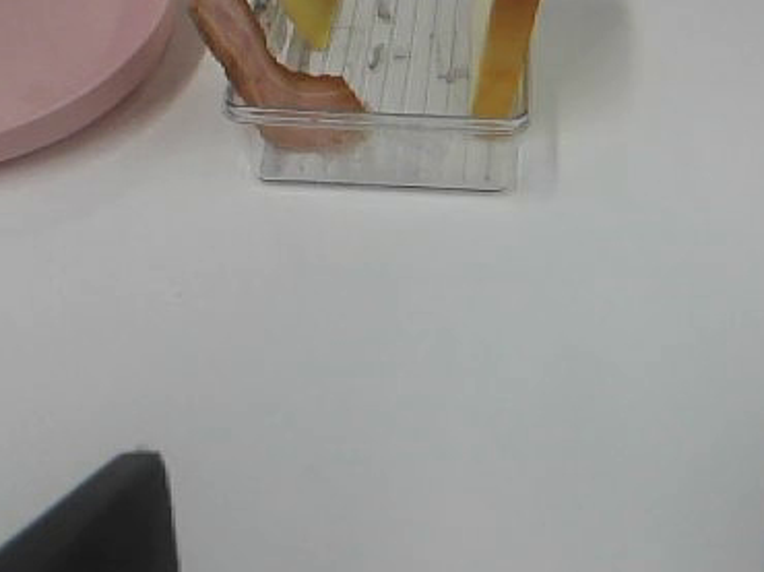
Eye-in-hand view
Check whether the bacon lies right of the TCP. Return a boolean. false
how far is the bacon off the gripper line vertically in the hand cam 0.3cm up
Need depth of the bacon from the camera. approx. 43.7cm
